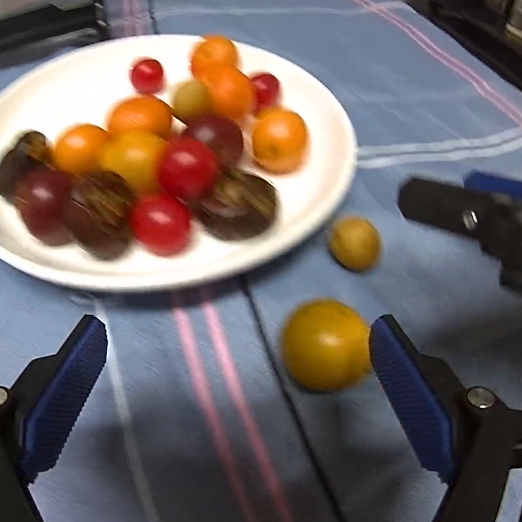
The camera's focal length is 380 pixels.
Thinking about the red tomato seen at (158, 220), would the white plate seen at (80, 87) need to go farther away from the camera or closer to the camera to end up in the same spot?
closer
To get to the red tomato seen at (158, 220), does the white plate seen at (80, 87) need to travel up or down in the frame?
down
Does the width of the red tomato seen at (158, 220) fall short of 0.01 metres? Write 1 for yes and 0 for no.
0
